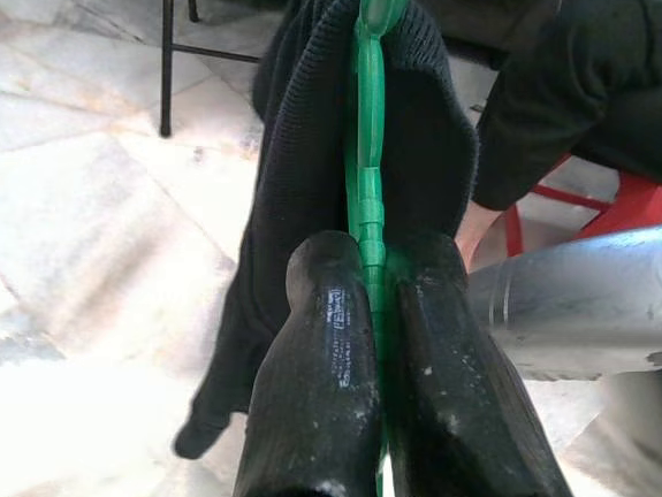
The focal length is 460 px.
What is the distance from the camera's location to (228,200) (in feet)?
3.14

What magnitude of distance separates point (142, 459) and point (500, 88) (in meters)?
0.76

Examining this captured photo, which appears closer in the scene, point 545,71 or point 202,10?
point 545,71

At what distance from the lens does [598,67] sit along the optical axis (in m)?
0.55

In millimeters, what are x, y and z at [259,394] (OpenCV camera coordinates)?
(-10, 20, 63)

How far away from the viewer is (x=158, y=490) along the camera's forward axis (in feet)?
2.25

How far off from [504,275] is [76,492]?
0.68m

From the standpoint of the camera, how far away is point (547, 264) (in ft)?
0.98

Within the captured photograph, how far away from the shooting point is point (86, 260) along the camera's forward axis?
2.671 ft

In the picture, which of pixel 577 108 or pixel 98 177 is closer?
pixel 577 108

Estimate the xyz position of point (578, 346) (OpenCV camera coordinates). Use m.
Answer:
(0.155, 0.062, 0.287)

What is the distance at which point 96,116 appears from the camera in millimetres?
970

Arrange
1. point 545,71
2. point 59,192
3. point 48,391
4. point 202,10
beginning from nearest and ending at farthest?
point 545,71
point 48,391
point 59,192
point 202,10

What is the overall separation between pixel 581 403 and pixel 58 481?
0.94 m

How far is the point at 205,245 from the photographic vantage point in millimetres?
896

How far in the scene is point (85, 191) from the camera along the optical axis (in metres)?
0.88

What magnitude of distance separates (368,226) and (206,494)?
0.72 metres

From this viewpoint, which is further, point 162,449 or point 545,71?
point 162,449

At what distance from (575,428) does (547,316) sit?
2.522ft

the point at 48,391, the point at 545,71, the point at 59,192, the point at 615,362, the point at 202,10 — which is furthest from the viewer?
the point at 202,10

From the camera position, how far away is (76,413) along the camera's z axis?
0.69 m

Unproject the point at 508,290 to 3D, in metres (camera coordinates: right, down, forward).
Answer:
(0.120, 0.029, 0.312)

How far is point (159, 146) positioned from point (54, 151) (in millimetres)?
198
